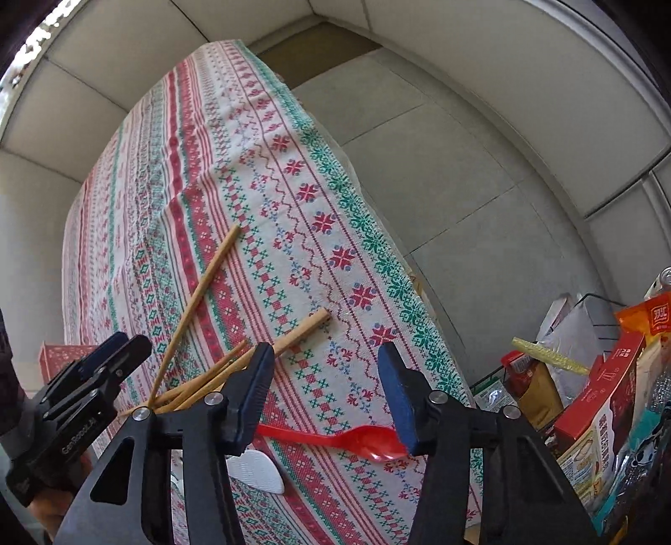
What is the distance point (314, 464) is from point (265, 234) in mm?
180

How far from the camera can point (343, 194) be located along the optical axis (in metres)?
0.18

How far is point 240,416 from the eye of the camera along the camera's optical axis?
0.07m

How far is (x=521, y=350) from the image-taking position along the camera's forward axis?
202mm

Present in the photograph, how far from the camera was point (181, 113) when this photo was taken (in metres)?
0.26

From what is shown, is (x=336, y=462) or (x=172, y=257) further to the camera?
(x=172, y=257)

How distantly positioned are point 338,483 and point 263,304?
0.492 feet

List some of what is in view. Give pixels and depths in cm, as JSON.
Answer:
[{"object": "chopsticks", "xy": [201, 289], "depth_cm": 19.6}, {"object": "red plastic spoon", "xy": [357, 439], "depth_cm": 14.9}, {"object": "white rice paddle", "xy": [256, 469], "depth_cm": 16.7}]

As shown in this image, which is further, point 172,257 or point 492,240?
point 492,240

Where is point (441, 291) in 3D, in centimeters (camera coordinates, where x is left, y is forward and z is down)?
(-21.3, 44.9, 1.6)

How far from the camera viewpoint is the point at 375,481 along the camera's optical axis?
5.70 inches

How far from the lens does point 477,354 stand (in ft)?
1.36

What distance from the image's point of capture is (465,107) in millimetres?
466

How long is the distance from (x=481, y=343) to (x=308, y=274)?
40.5 centimetres

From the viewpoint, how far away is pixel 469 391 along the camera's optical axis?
14.7cm

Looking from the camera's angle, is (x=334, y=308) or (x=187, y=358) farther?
(x=187, y=358)

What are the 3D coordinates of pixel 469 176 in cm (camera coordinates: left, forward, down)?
(-29.9, 45.1, -22.6)

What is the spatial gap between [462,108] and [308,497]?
77.3 cm
